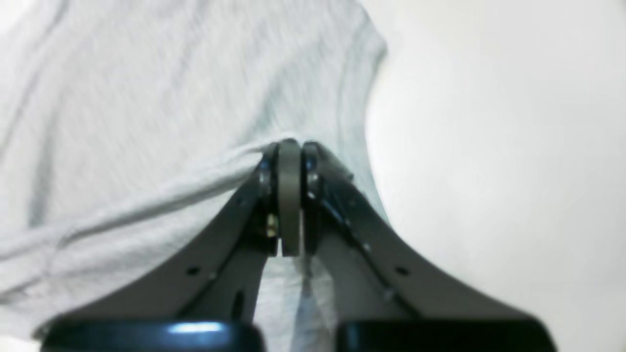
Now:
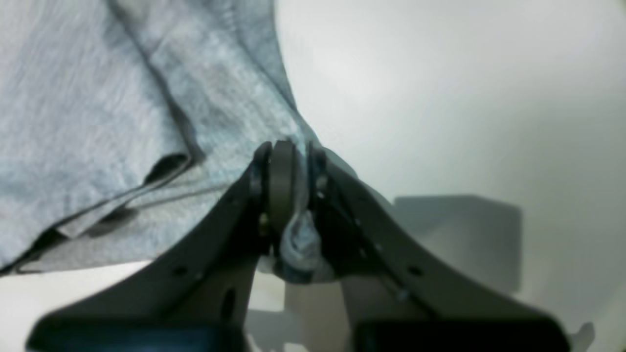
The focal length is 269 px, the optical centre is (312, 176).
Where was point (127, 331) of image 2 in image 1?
on the gripper
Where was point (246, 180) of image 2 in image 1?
on the gripper
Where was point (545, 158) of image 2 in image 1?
out of view
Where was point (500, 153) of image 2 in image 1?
out of view
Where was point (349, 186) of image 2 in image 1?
on the gripper
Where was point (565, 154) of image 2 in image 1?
out of view
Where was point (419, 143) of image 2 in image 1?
out of view
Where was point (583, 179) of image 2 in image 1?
out of view
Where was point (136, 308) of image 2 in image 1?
on the gripper
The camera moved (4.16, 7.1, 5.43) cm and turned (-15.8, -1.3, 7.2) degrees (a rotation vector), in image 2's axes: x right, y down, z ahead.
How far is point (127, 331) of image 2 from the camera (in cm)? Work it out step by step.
In image 1: it moves with the camera, so can't triangulate
Depth by eye ≈ 3.7 cm
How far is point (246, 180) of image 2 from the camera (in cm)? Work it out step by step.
In image 1: it moves with the camera, so can't triangulate
Depth by eye ≈ 9.4 cm
